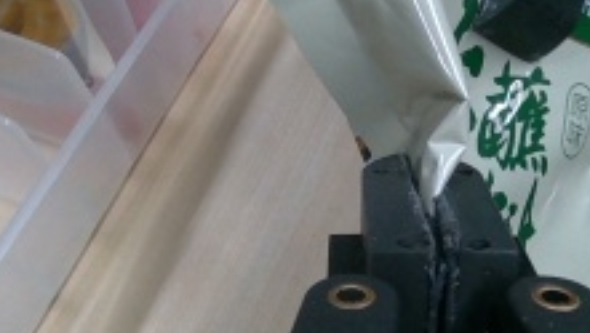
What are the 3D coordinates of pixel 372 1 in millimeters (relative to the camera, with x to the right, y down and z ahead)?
(13, -26, 92)

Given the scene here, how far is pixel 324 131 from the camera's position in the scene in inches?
8.88

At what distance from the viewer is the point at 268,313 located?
190 millimetres

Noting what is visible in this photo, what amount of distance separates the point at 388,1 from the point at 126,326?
0.14m

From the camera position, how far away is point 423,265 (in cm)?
7.7

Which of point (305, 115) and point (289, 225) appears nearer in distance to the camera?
point (289, 225)

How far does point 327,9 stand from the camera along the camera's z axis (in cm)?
9.5

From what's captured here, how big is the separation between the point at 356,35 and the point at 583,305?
0.06 m

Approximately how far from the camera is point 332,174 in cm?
21.6

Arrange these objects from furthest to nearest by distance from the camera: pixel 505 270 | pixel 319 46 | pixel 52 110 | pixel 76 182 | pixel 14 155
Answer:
pixel 14 155, pixel 52 110, pixel 76 182, pixel 319 46, pixel 505 270

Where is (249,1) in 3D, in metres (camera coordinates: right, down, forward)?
(-0.019, -0.074, 0.263)

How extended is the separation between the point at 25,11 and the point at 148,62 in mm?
37

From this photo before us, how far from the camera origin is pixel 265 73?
24.2 centimetres

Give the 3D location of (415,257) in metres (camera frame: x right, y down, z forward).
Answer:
(0.016, 0.012, 0.077)

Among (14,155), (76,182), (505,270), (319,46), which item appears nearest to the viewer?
(505,270)

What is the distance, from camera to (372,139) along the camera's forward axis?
4.27 inches

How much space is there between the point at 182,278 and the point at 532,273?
139mm

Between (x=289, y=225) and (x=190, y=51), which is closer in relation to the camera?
(x=289, y=225)

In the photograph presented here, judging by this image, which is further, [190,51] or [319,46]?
[190,51]

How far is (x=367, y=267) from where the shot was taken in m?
0.08

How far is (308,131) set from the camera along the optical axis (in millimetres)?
226

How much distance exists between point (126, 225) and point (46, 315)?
3.7 centimetres
